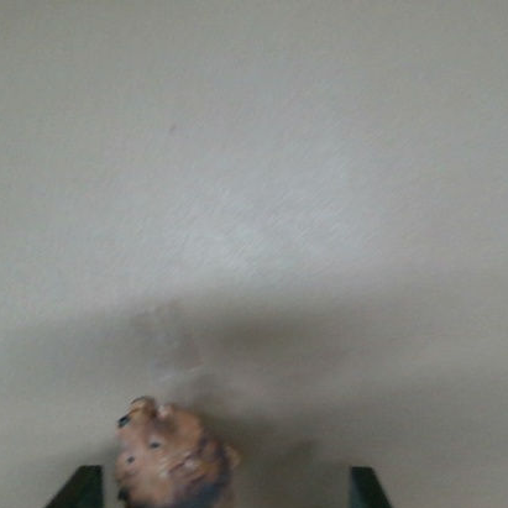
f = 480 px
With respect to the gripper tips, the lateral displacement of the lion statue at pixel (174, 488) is 1.3 centimeters left.
